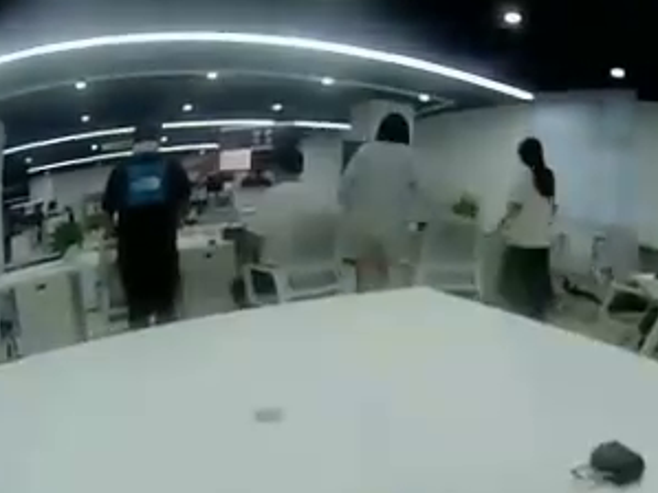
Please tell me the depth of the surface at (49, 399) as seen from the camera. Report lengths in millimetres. 617 millimetres from the camera.
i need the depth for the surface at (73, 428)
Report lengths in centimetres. 52.2 centimetres.
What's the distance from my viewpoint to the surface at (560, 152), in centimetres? The surface at (560, 152) sits about 482.0 centimetres away.
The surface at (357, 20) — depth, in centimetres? 408.3 centimetres from the camera.
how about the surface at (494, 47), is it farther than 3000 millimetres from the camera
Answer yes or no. yes
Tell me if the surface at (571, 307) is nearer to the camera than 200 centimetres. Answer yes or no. no
